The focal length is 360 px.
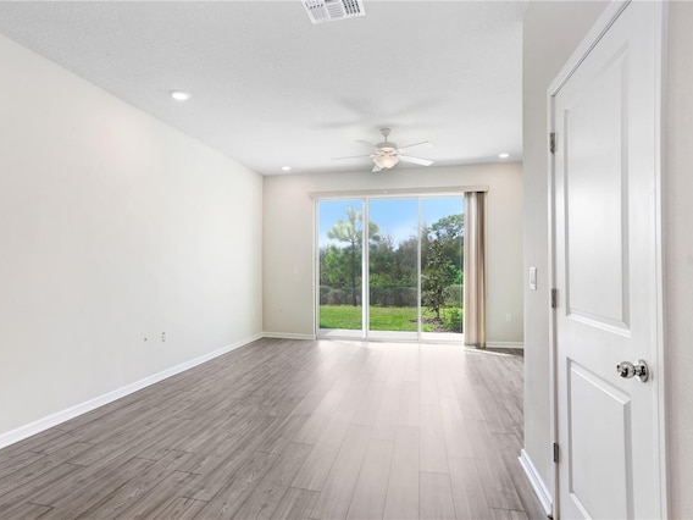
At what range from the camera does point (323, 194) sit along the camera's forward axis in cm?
612

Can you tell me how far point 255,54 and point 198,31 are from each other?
42cm

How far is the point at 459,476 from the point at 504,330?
3.94 metres

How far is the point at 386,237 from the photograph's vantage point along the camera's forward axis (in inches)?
239

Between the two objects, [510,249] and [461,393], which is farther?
[510,249]

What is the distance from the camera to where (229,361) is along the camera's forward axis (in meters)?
4.70

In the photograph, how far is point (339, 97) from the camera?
11.2ft

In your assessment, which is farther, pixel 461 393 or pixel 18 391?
pixel 461 393

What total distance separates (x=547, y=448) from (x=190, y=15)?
3.28 meters

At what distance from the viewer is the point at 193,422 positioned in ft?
9.37

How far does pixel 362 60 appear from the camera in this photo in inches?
109

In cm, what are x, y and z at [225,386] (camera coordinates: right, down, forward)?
(-129, 134, 374)

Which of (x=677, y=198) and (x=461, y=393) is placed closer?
(x=677, y=198)

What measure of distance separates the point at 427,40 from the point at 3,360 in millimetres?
3745

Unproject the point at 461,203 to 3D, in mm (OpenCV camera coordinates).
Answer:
(1883, -927, 5851)

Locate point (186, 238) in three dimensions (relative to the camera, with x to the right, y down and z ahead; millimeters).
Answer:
(-2003, -266, 4399)

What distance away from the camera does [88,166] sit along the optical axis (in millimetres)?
3089

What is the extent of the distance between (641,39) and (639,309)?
805 mm

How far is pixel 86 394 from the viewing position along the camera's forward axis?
3042mm

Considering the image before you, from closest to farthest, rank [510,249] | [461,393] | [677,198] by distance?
[677,198], [461,393], [510,249]

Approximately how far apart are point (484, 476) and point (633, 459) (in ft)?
3.92

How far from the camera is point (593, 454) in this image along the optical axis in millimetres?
1407

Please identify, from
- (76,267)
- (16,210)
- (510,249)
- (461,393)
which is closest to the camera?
(16,210)
